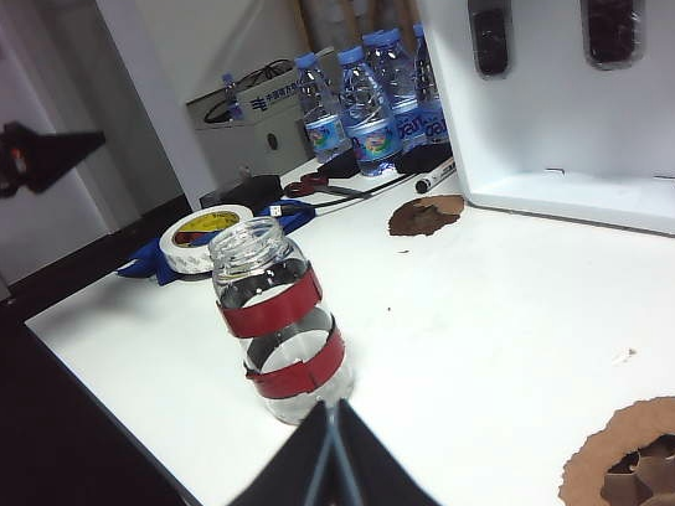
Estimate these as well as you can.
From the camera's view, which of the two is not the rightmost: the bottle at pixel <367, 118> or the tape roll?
the tape roll
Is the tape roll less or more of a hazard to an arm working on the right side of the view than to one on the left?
less
